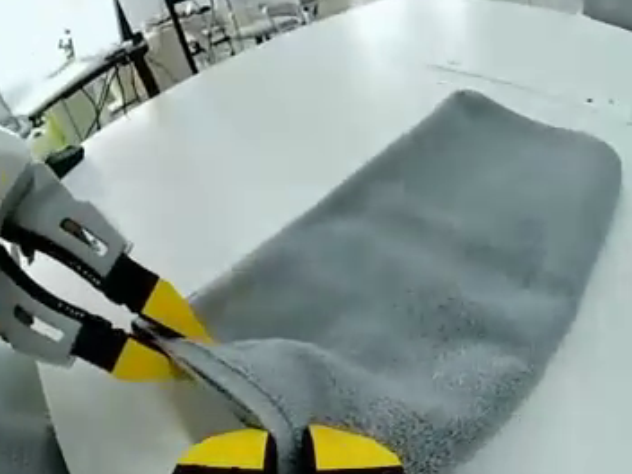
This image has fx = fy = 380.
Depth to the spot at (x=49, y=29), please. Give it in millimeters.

approximately 2897 mm

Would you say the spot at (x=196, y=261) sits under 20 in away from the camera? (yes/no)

yes

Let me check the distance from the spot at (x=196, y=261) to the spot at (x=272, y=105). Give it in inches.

approximately 10.8 in

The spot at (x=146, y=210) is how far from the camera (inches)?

approximately 13.9 in

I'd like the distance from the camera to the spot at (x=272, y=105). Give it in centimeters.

approximately 47.5 cm

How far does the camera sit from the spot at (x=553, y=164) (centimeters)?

approximately 24.8 cm

